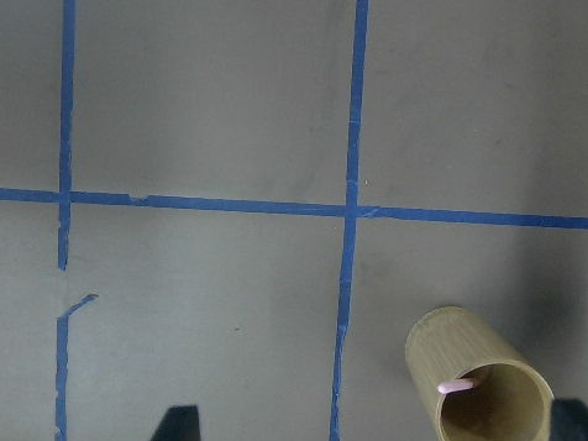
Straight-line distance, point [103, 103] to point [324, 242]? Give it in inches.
8.7 inches.
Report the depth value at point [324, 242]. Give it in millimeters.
501 millimeters.
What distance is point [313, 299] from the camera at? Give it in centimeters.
50.8 centimeters.
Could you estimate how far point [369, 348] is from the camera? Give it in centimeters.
51.1 centimeters.
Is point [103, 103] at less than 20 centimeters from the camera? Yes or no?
No.
